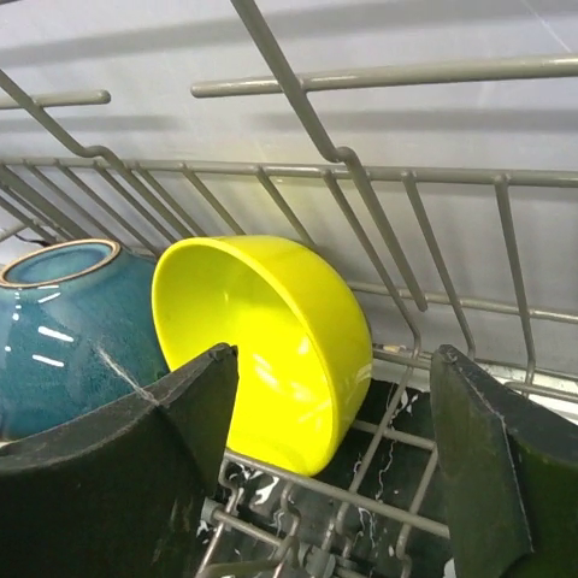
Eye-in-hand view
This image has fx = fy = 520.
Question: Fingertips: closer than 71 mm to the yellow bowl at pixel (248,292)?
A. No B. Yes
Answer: A. No

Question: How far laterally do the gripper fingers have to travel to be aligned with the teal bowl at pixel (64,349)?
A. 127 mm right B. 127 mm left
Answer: B. 127 mm left

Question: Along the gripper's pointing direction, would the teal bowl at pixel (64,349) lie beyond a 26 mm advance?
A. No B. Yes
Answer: B. Yes

